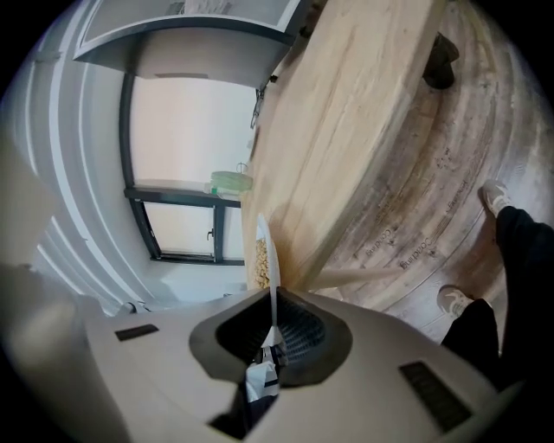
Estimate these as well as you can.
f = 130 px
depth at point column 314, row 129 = 10.8 cm
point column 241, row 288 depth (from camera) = 153.8 cm
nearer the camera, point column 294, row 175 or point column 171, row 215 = Point column 294, row 175
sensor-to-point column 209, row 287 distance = 137.1 cm
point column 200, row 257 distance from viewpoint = 142.0 cm
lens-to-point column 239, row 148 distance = 88.0 cm
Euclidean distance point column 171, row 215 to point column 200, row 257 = 62.0 cm
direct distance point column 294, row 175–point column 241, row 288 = 172.7 cm
